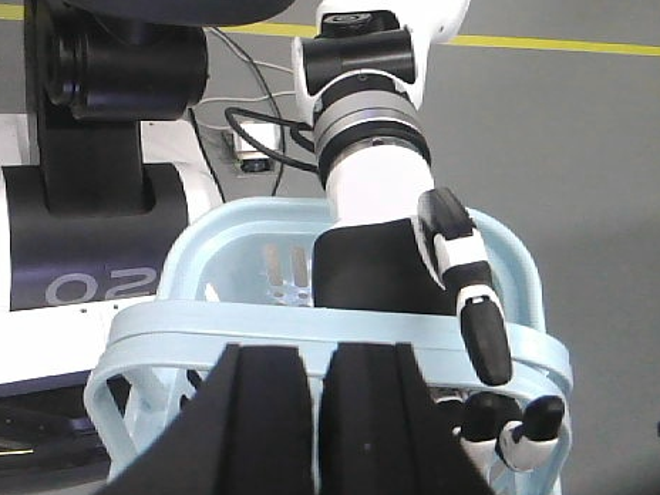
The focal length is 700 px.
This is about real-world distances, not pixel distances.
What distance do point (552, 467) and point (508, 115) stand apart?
1.831 meters

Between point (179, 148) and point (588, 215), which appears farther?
point (588, 215)

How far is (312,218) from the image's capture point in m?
0.427

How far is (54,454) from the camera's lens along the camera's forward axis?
91.2 centimetres

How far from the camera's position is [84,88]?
24.56 inches

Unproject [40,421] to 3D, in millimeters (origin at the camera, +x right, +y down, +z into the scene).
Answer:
(-354, 212, 872)

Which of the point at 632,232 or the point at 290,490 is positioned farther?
the point at 632,232

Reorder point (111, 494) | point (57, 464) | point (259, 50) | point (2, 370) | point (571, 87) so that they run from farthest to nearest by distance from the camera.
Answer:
point (571, 87) > point (259, 50) > point (57, 464) > point (2, 370) > point (111, 494)

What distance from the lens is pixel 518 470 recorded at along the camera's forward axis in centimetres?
25.3

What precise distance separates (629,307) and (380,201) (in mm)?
1561

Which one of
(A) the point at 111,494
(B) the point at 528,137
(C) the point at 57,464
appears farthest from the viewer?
(B) the point at 528,137

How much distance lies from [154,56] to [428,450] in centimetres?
61.4

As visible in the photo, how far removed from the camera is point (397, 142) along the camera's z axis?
1.141 ft

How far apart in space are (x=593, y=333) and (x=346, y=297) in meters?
1.451

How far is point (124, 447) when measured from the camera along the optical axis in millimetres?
355

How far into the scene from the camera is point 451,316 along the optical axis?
28.9cm

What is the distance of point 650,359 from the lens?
1627 millimetres

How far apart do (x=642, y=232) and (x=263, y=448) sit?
2017 mm

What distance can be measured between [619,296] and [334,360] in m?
1.757

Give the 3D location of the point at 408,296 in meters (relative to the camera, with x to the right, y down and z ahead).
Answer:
(0.033, 0.020, 0.294)

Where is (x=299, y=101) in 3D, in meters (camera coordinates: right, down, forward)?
(-0.018, -0.086, 0.408)

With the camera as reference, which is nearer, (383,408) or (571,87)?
(383,408)

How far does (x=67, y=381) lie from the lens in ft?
2.812
